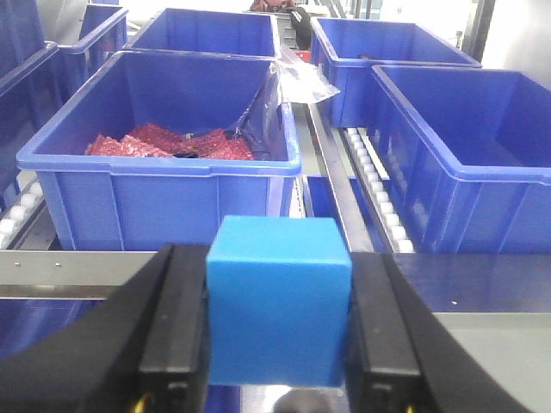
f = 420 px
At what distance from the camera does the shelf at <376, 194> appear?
roughly 0.816 meters
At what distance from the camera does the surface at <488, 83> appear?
roughly 0.957 meters
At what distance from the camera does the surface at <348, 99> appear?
roughly 1.011 meters
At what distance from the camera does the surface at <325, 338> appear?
roughly 0.105 meters
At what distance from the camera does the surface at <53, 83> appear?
roughly 0.912 meters
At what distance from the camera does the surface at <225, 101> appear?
roughly 0.964 meters
